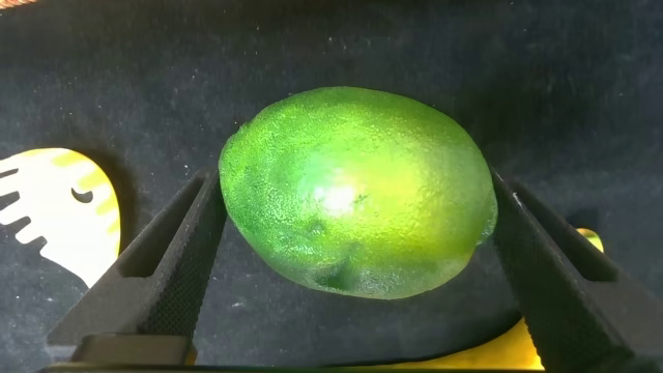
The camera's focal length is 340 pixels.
Say the depth of pixel (78,171). approx. 12.6 cm
camera distance: pixel (548,24) less than pixel (538,335)? no
Hey, which is nearer the camera, pixel (46,130) or pixel (293,226)? pixel (293,226)
Find the distance between pixel (69,275) and the camera. approx. 15.7 cm
How far from the camera would you say pixel (73,20) is? approx. 11.2 cm
